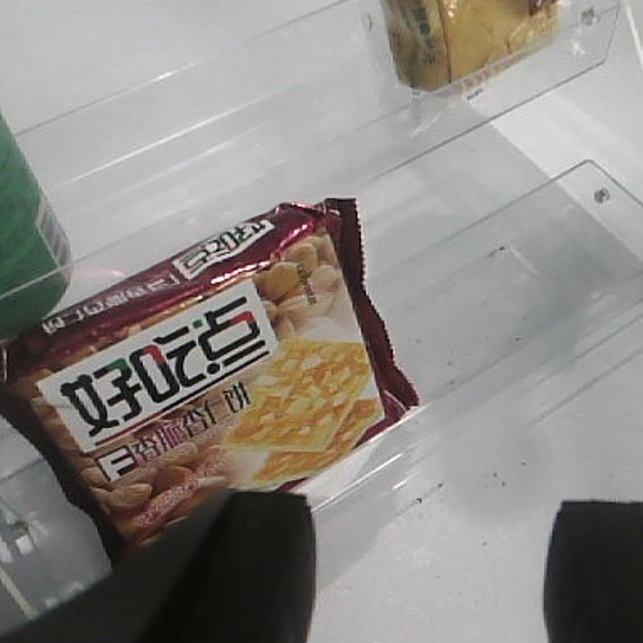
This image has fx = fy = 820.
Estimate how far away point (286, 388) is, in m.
0.333
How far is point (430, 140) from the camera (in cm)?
37.0
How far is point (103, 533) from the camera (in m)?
0.322
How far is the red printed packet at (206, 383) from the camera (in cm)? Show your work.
Actual size ~ 13.4 cm
Edges: (49, 461), (370, 303)
Size in the image = sqrt((370 - 49)**2 + (461 - 303)**2) = 358 px
Distance = focal length * actual size / size in the image = 820 * 13.4 / 358 = 30.7 cm
